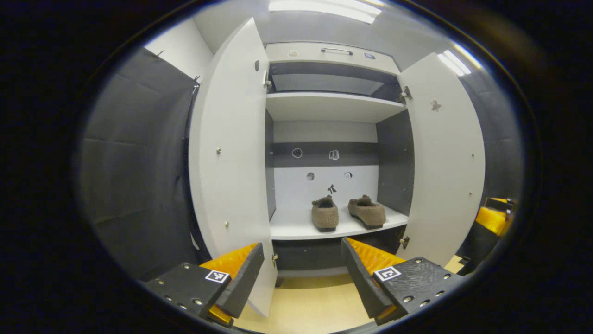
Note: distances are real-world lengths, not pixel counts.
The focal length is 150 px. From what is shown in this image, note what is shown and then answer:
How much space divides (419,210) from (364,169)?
354 mm

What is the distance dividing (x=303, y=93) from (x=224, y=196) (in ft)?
1.357

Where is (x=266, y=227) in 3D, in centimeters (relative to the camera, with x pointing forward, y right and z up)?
(38.1, -8.9, -18.1)

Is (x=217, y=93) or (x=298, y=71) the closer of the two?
(x=217, y=93)

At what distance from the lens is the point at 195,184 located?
0.409 feet

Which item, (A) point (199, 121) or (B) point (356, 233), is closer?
(A) point (199, 121)

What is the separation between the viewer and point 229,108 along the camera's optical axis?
0.602 ft

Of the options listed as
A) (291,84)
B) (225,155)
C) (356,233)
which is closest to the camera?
(225,155)

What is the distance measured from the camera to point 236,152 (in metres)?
0.224

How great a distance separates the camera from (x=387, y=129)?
0.549 meters

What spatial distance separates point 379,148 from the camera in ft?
2.100

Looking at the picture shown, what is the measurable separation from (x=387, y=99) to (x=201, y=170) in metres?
0.704

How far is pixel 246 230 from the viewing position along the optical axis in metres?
0.235

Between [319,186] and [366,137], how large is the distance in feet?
1.162

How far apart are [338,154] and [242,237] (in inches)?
22.35

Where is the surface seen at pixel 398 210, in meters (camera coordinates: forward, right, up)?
(0.477, 0.404, -0.186)

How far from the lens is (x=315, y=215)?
45.9 cm

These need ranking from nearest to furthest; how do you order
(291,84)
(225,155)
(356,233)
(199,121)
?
(199,121)
(225,155)
(356,233)
(291,84)

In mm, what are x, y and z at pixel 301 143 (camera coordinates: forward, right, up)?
(668, 18, 139)

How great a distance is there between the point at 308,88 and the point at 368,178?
0.567 meters

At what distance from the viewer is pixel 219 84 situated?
0.463 ft

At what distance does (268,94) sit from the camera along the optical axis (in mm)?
416

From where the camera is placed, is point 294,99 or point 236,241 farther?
point 294,99
